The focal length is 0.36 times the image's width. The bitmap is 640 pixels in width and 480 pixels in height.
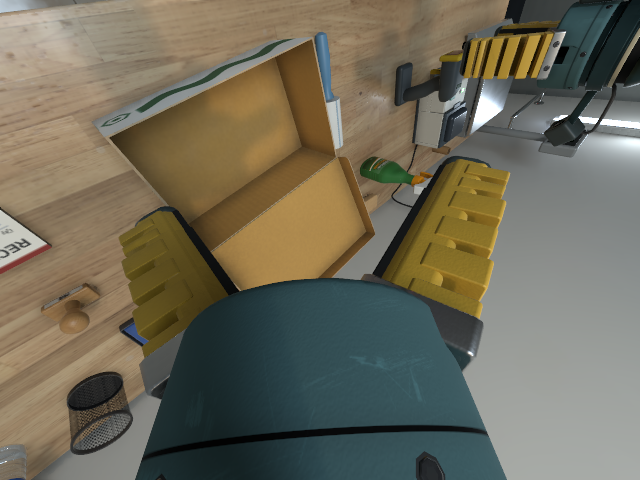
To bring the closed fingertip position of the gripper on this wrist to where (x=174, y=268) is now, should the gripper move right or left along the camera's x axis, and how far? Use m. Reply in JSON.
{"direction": "left", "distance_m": 0.041}

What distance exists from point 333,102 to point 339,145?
9.3 cm

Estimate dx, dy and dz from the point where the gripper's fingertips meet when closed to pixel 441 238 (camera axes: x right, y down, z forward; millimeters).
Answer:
(40, 14, -46)

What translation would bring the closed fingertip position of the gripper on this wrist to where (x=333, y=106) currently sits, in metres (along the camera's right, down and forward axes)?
(0.033, -0.266, 0.403)

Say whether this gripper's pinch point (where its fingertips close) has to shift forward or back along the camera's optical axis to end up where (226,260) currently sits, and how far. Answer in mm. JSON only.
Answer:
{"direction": "forward", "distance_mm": 301}

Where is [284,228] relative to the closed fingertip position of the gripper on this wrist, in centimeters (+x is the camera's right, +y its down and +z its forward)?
(-6.2, -0.7, 35.4)

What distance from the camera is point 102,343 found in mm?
457

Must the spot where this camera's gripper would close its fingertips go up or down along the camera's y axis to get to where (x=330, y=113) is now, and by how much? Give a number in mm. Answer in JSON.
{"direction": "up", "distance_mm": 255}

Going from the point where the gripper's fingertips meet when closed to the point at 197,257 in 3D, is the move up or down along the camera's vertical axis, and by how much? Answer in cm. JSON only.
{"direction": "down", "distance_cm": 2.0}

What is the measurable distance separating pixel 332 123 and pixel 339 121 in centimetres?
1.9

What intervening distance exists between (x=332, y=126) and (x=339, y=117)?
2.4cm

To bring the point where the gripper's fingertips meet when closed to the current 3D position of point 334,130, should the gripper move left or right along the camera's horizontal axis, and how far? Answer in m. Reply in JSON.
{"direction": "right", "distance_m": 0.037}

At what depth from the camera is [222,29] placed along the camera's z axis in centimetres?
37.7

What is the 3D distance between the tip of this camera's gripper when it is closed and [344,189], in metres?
0.434

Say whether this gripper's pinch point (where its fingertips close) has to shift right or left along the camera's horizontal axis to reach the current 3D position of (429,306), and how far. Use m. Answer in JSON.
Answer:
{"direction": "right", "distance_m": 0.030}

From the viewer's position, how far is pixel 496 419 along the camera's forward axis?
455 mm

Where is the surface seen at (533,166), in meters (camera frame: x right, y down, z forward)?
(0.871, -0.300, 1.013)

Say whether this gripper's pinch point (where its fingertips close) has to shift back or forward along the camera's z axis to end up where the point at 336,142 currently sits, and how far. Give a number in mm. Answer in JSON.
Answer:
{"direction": "forward", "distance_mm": 454}

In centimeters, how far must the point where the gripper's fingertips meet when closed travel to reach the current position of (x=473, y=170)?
6.7

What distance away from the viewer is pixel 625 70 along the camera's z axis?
219mm
